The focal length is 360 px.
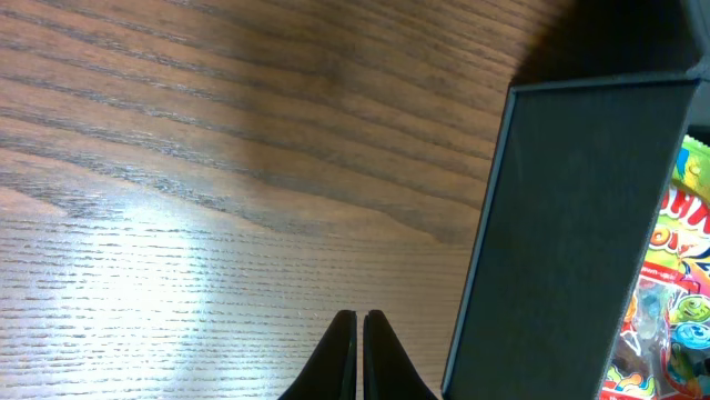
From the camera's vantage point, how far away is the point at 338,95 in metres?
0.156

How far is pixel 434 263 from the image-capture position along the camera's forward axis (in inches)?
7.61

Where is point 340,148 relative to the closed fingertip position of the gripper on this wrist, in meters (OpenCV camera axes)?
(-0.007, -0.057, 0.067)

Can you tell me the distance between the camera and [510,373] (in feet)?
0.566

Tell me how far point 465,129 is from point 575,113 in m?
0.048

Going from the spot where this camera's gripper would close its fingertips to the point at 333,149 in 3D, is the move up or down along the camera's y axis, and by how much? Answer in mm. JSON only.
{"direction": "up", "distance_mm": 56}

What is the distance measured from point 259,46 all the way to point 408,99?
6.9cm

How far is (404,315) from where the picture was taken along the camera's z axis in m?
0.196

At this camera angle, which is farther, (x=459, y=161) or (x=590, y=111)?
(x=459, y=161)

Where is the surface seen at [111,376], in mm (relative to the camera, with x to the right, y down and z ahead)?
(-109, 77, 157)

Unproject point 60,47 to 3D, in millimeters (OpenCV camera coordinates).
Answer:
(-103, -53, 123)

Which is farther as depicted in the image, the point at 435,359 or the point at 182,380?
the point at 435,359

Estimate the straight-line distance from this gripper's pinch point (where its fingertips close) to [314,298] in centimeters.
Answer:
8.5

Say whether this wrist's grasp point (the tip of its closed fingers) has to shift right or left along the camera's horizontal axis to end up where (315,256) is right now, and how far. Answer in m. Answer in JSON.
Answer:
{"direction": "left", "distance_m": 0.019}

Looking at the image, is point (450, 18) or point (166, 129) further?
point (450, 18)

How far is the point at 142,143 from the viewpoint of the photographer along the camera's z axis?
5.43 inches

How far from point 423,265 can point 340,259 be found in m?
0.046

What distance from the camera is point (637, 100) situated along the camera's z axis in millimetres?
124

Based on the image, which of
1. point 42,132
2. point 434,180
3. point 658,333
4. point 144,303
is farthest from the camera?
point 658,333

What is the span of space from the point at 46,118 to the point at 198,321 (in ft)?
0.325

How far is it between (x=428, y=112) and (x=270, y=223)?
0.295 ft

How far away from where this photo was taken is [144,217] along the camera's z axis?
0.475 feet

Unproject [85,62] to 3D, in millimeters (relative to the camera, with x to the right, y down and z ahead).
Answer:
(-97, -49, 126)

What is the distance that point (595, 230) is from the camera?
0.135m

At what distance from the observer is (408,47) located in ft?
0.525

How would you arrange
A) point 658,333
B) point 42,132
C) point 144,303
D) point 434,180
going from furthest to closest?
point 658,333
point 434,180
point 144,303
point 42,132

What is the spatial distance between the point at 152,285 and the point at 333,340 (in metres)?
0.114
